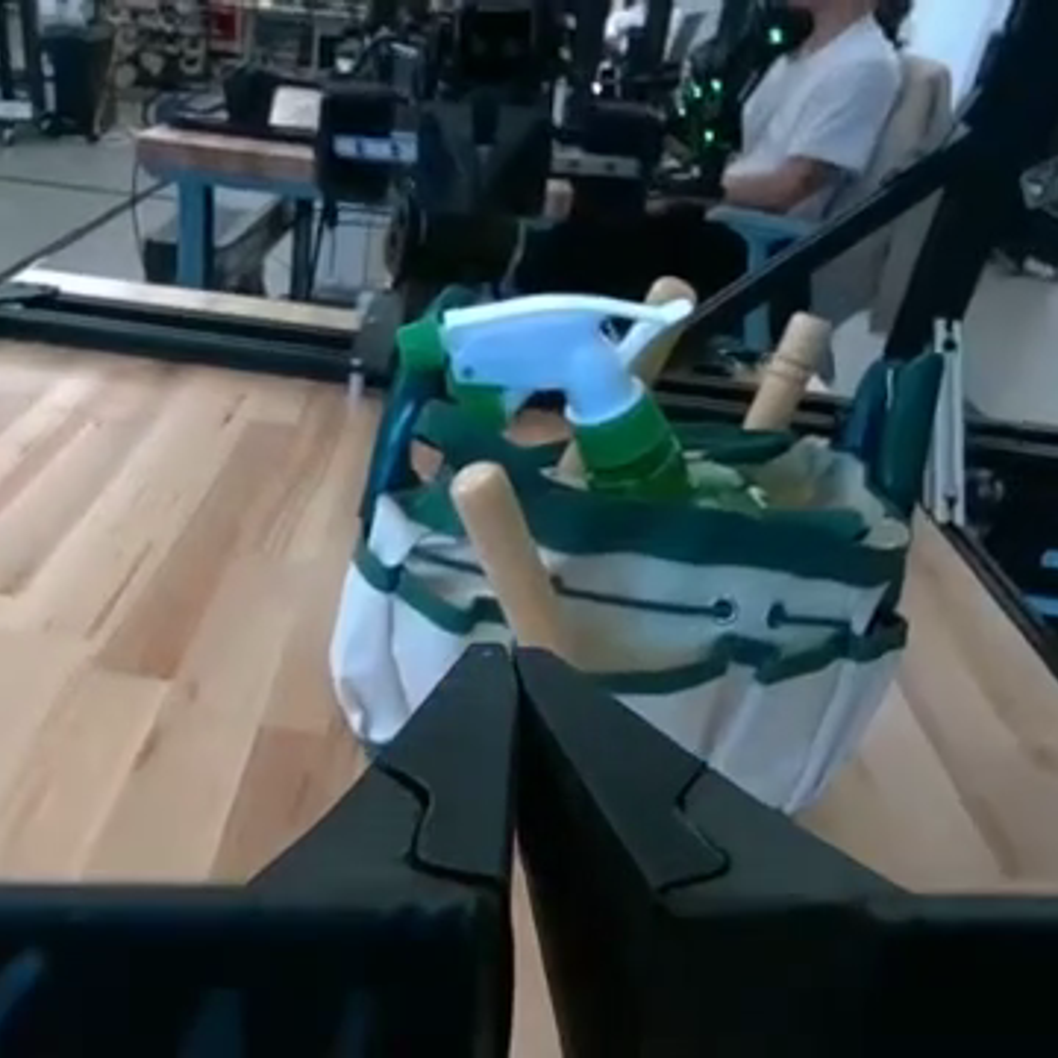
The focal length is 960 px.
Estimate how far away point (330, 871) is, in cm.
6.0
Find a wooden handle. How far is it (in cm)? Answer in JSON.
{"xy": [480, 489], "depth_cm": 27.8}
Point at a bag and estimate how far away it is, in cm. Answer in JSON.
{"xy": [727, 603], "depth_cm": 32.7}
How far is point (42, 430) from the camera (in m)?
0.634
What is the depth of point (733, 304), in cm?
72.9
